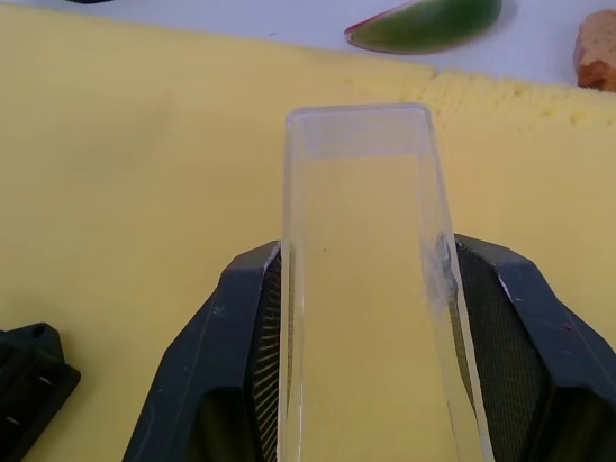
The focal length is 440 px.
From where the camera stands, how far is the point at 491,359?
0.072 m

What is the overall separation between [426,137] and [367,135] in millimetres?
17

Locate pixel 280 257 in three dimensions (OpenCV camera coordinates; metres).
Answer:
(-0.005, 0.005, 0.090)

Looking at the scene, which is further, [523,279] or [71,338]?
[71,338]

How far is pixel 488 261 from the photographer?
0.249ft

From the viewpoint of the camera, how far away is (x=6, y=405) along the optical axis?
158 millimetres

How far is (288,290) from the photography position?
8.8cm

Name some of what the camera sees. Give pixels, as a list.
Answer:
- clear cover (359,226)

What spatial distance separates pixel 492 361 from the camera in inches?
2.80

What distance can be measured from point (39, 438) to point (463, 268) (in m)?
0.163

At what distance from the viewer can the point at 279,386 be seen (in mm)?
75

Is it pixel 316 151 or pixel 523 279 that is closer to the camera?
pixel 523 279

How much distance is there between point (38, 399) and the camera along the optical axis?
16.4 centimetres

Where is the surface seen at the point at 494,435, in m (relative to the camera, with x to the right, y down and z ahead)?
(0.030, 0.033, 0.071)

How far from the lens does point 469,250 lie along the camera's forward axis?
0.281ft

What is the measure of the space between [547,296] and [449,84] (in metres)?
0.218
